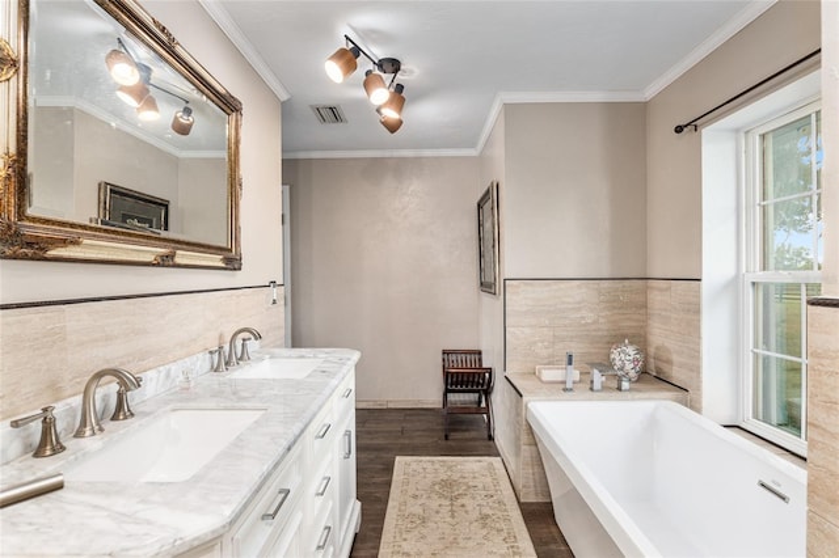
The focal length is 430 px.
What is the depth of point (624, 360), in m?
2.590
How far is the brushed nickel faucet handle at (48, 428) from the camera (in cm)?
97.0
